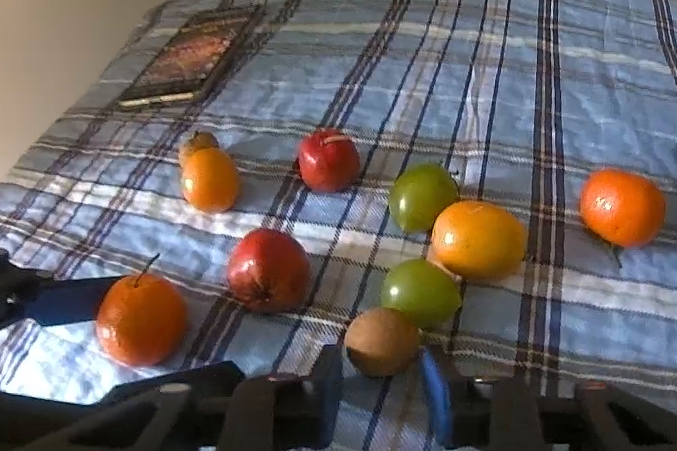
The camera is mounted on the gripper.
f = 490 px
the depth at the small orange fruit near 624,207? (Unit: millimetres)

187 mm

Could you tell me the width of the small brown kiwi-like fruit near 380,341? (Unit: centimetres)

2.4 cm

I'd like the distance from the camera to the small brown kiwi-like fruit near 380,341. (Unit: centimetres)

16.2 cm

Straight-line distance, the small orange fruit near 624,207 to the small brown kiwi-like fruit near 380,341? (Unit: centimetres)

11.5 cm

